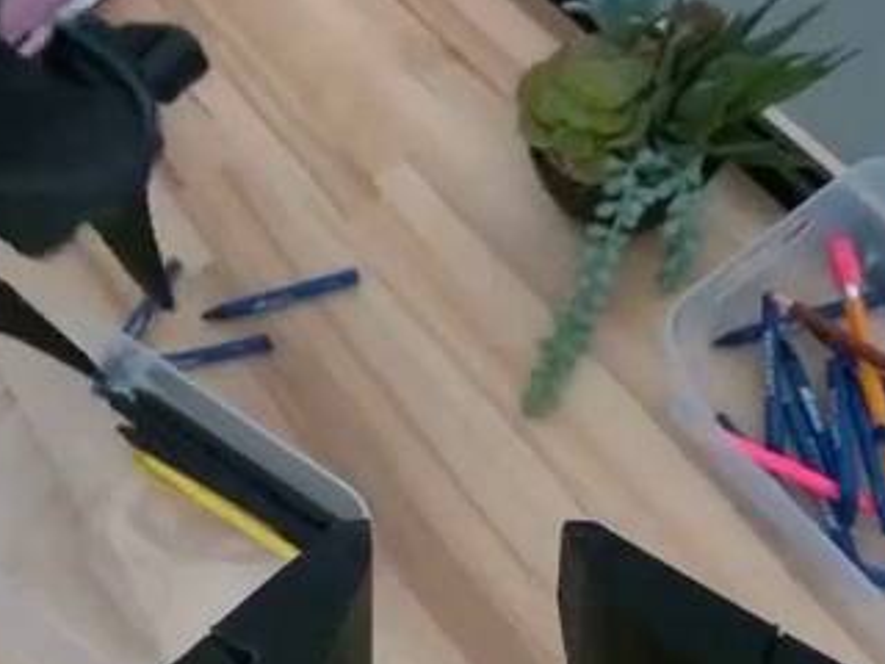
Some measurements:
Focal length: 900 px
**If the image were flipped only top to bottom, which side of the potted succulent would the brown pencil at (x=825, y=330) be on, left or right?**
right

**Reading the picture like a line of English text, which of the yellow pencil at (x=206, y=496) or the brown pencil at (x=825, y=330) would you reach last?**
the brown pencil

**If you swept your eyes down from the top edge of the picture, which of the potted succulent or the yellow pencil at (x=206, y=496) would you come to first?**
the potted succulent

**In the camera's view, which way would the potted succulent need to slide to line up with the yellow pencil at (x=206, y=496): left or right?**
left

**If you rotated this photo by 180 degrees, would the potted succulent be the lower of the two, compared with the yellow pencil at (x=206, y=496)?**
yes

